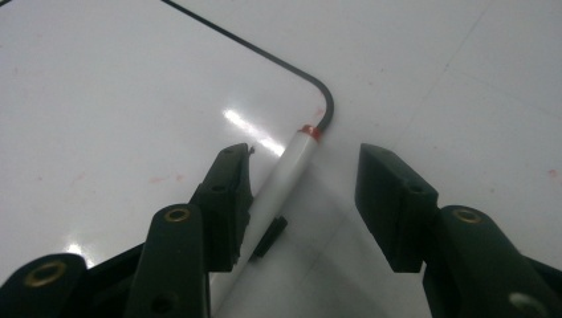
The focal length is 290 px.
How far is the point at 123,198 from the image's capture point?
11.8 cm

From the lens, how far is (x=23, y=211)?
0.382ft

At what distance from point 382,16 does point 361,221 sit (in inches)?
5.00

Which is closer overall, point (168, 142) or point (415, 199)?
point (415, 199)

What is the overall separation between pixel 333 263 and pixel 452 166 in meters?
0.069

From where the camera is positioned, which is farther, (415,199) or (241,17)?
(241,17)

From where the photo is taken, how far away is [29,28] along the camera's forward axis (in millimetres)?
166

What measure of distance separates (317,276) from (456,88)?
0.117 m

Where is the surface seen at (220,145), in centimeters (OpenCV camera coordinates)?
(-2.7, -0.6, 12.9)

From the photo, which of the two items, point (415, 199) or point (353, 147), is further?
point (353, 147)

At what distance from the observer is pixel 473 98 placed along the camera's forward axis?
143mm

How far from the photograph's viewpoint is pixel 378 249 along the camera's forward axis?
0.111 metres

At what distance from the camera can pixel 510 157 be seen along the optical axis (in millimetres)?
128

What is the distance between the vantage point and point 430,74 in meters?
0.151

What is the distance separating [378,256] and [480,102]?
0.314ft

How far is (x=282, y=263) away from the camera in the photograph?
0.359 ft

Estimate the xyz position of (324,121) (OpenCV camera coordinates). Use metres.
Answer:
(0.020, -0.018, 0.135)

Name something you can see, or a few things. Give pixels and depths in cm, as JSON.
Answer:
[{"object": "white marker", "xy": [288, 170], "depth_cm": 11.7}]
